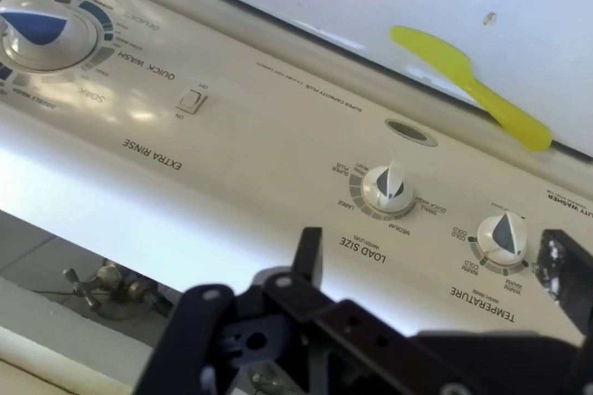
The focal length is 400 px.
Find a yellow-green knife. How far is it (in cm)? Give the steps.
Location: (471, 83)
Opposite edges: (403, 27), (550, 144)
Size in the image = sqrt((550 - 403)^2 + (144 - 27)^2) = 188 px
Physical size ≈ 16.7 cm
Distance from the camera = focal length * physical size / size in the image = 400 * 16.7 / 188 = 35.5 cm
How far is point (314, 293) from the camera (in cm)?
10.8
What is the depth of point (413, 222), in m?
0.30
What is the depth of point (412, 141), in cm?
33.9
